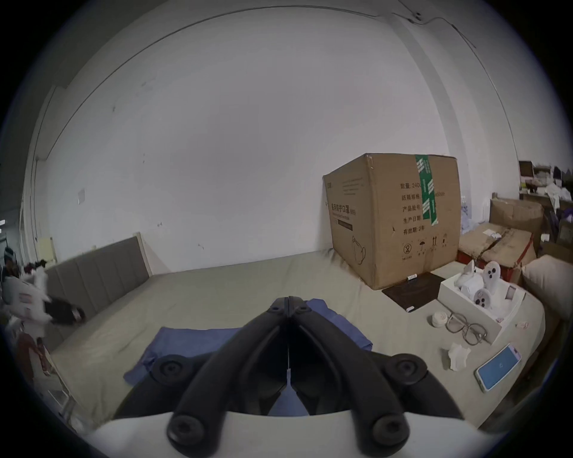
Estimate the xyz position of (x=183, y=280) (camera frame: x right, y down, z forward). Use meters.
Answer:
(-0.676, 0.337, 0.949)

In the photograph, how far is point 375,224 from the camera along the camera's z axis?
1.721 ft

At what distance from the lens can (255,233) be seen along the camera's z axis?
3.720 feet

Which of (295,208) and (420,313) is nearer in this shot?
(420,313)

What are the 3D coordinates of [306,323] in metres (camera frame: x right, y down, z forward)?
(0.010, 0.047, 0.076)

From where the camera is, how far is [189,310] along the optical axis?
598 millimetres

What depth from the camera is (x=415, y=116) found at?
39.49 inches

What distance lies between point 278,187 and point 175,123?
39.05 inches

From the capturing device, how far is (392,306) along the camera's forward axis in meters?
0.44

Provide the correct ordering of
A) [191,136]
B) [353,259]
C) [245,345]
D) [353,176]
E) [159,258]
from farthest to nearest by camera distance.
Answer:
1. [159,258]
2. [191,136]
3. [353,259]
4. [353,176]
5. [245,345]

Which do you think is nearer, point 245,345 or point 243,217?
point 245,345

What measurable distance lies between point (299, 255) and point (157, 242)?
1.13m

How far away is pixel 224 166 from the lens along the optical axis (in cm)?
104.9

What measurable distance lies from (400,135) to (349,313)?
1389 mm

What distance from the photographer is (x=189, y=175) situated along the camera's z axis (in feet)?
3.42

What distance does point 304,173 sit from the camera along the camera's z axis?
108.2 cm

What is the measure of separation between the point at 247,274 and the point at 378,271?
68.6 cm

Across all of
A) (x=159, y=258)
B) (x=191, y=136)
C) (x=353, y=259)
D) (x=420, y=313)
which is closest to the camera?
(x=420, y=313)

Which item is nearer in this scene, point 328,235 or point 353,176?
point 353,176

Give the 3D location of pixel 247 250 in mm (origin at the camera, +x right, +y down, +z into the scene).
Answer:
(-271, 147, 1148)

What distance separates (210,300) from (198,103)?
1353mm

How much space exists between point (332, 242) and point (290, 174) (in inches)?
21.48

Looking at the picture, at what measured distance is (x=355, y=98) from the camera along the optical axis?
98.4cm
